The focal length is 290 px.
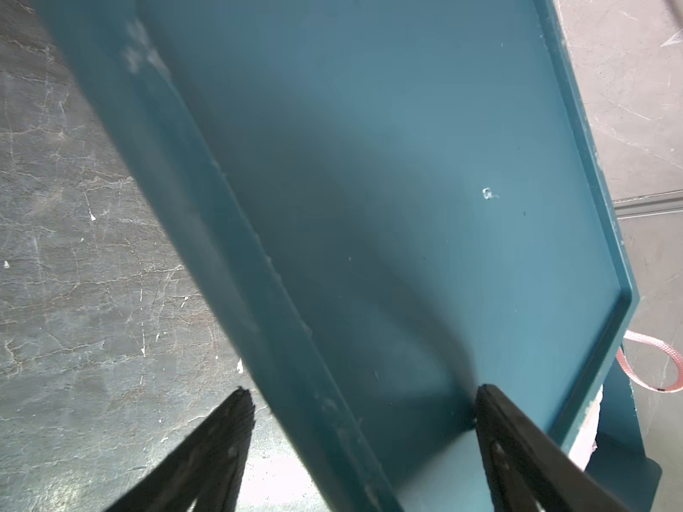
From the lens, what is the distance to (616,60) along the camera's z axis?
0.349 meters

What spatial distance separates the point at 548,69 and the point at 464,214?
93 millimetres

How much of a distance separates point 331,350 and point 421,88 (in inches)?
3.10

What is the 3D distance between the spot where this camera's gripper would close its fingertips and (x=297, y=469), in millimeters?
249

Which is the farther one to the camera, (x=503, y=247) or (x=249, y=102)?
(x=503, y=247)

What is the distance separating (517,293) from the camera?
0.107 meters

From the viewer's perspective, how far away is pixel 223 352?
26.8 centimetres

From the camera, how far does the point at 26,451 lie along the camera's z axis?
0.216 metres

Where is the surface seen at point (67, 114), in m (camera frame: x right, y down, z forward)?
(-0.205, -0.100, 0.228)

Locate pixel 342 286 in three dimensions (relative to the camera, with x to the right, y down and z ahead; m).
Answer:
(0.001, 0.007, 0.075)

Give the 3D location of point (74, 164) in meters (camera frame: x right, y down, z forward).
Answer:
(-0.199, -0.065, 0.229)

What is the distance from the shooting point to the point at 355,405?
7.7 cm

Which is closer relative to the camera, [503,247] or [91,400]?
[503,247]

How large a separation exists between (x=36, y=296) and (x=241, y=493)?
218 millimetres

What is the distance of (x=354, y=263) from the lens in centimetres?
7.6

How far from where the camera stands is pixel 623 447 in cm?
20.1

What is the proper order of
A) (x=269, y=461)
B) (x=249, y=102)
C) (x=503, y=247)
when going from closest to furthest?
1. (x=249, y=102)
2. (x=503, y=247)
3. (x=269, y=461)

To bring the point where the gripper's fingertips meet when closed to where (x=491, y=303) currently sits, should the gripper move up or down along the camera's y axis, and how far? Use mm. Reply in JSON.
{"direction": "up", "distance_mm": 31}

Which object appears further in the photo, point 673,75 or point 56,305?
point 673,75

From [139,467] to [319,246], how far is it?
0.274 meters

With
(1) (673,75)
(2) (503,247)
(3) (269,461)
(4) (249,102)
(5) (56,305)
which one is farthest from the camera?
(1) (673,75)

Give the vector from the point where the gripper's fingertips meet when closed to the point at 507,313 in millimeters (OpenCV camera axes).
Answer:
(54, -27, 7)

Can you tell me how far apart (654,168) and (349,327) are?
0.790 metres

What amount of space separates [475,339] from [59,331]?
0.914 feet

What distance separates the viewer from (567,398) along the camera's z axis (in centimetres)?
12.0

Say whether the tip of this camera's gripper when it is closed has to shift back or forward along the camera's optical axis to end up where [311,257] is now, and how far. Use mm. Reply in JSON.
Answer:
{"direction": "back", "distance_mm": 26}

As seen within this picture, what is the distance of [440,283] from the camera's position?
89 mm
